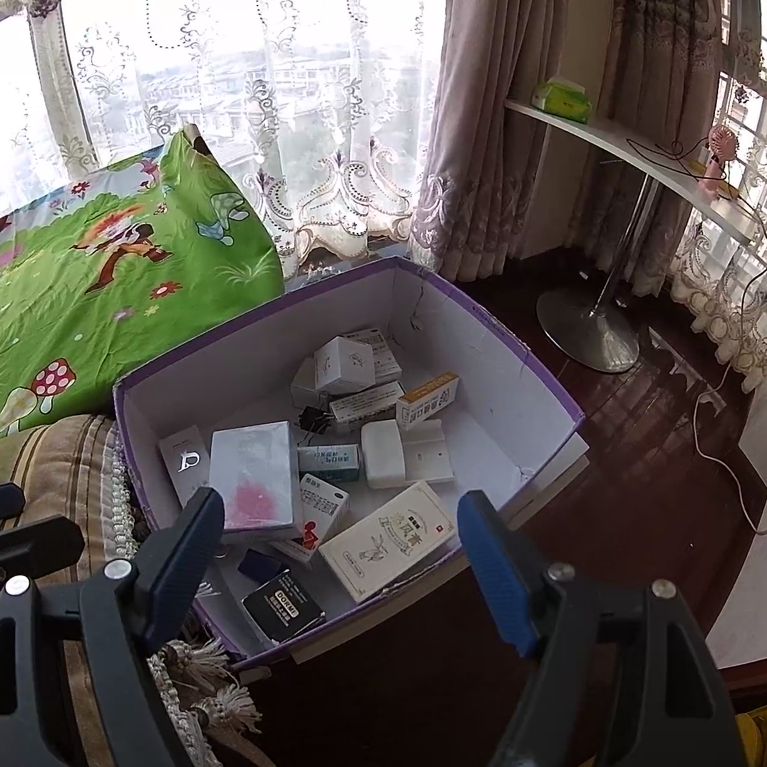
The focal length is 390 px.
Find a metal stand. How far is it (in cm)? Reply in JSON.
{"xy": [584, 326], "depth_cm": 116.5}
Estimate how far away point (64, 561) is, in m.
0.10
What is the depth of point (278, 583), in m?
0.22
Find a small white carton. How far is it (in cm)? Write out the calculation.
Pixel: (344, 363)
Edges: (315, 365), (374, 364)
Size in pixels = √((374 - 315)² + (365 - 364)²) = 59 px
True size ≈ 5.7 cm
Depth = focal length × true size / size in pixels = 390 × 5.7 / 59 = 37.7 cm
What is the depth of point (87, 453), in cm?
22.1
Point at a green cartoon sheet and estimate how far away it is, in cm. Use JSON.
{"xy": [20, 332], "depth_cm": 35.4}
